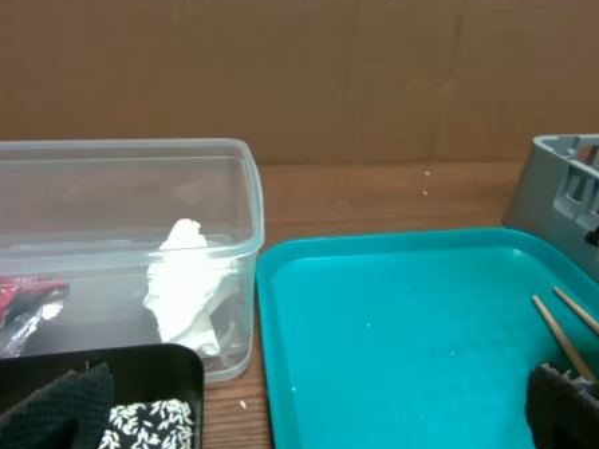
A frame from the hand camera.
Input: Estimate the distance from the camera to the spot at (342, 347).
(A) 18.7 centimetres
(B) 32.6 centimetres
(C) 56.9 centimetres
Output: (B)
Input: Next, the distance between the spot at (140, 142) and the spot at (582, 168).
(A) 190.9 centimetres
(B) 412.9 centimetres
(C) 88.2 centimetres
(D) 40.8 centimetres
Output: (D)
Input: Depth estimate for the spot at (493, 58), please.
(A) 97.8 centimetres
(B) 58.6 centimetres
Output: (B)
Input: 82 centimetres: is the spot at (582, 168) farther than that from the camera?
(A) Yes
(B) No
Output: (B)
